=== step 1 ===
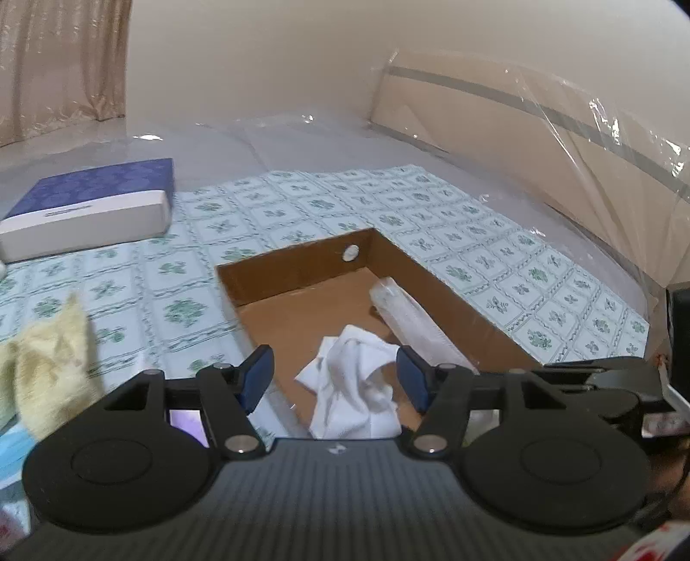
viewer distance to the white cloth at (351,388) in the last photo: 23cm
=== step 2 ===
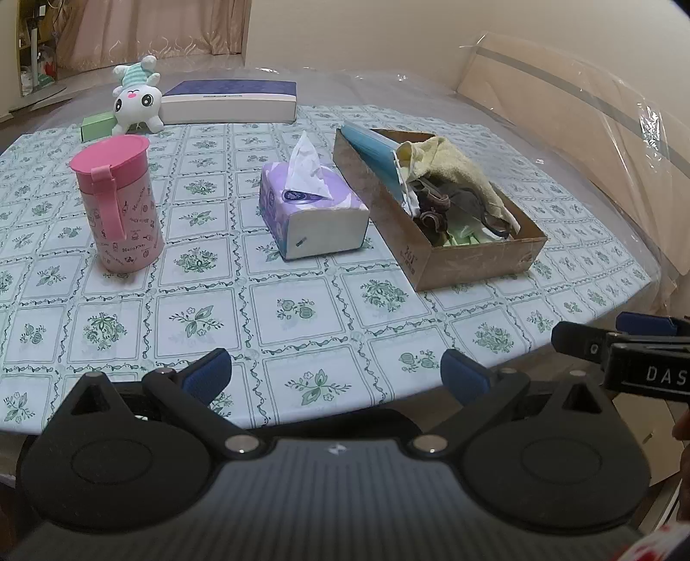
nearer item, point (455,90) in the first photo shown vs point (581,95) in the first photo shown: point (581,95) in the first photo shown
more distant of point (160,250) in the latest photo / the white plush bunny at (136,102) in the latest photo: the white plush bunny at (136,102) in the latest photo
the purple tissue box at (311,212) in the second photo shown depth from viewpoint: 33cm
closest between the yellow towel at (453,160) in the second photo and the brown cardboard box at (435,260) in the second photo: the brown cardboard box
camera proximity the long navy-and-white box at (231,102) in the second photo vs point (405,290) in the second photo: point (405,290) in the second photo
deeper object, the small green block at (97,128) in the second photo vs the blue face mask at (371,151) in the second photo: the small green block
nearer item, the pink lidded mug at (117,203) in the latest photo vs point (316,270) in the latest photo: the pink lidded mug at (117,203) in the latest photo
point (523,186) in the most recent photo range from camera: 71cm
